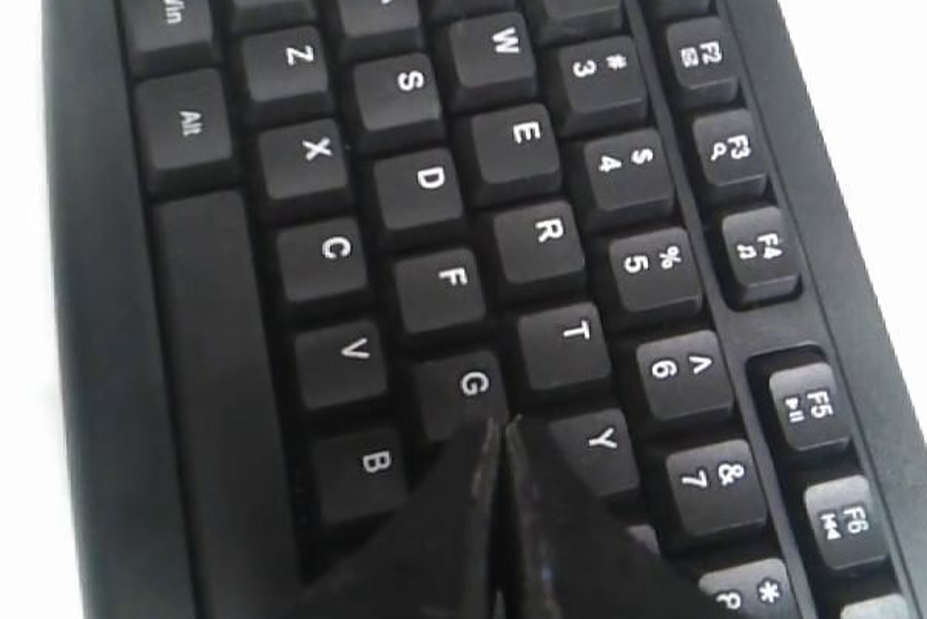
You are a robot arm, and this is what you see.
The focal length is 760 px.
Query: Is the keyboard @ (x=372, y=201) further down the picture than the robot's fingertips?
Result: no
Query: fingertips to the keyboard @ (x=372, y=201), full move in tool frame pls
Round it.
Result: left 0.02 m; up 0.04 m; forward 0.03 m
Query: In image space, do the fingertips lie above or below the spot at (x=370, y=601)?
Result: above
